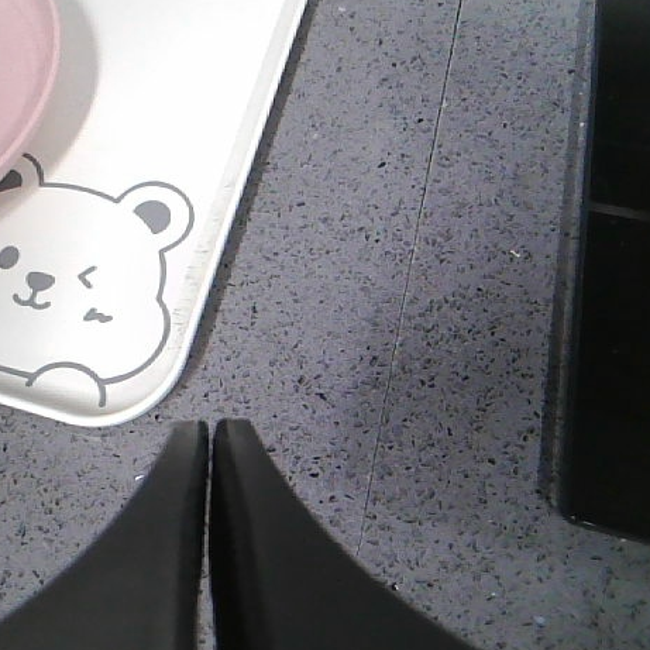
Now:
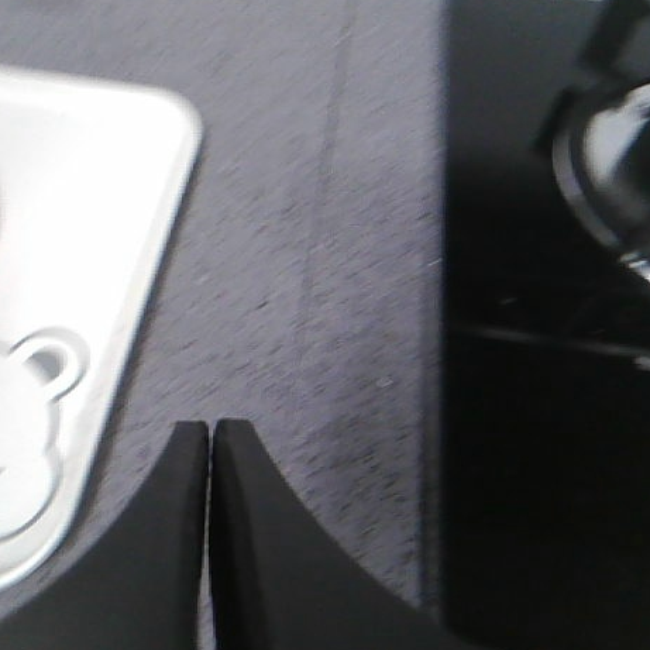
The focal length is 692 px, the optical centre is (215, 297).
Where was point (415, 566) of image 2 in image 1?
[536, 442]
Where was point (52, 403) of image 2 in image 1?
[162, 254]
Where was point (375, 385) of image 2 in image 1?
[506, 256]
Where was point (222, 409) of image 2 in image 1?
[334, 271]
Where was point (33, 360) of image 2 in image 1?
[143, 208]
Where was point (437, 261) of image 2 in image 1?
[585, 123]
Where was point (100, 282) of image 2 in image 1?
[209, 133]
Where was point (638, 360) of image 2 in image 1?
out of view
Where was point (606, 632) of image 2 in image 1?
out of view
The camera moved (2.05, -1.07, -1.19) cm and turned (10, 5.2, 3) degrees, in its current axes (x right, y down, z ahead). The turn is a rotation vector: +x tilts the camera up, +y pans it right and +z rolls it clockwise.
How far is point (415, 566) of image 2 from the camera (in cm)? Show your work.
Same point in image 1: (536, 442)
Lens distortion: small
Corrected for the turn = (536, 442) rotated by (-10, -5.2, -3) degrees = (487, 550)
Parallax in x = 487 - 415 = 72 px
Pixels from centre = 487 - 215 = 272 px
Depth = (focal length × move right - pixels from centre × move ahead) / parallax = (692 × 2.05 - 272 × (-1.19)) / 72 = (1418.6 - (-323.68)) / 72 = 1742.28 / 72 = 24.2 cm
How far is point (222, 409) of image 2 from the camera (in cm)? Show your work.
Same point in image 1: (334, 271)
Lens distortion: small
Corrected for the turn = (334, 271) rotated by (-10, -5.2, -3) degrees = (272, 387)
Parallax in x = 272 - 222 = 50 px
Pixels from centre = 272 - 215 = 57 px
Depth = (focal length × move right - pixels from centre × move ahead) / parallax = (692 × 2.05 - 57 × (-1.19)) / 50 = (1418.6 - (-67.83)) / 50 = 1486.43 / 50 = 29.7 cm
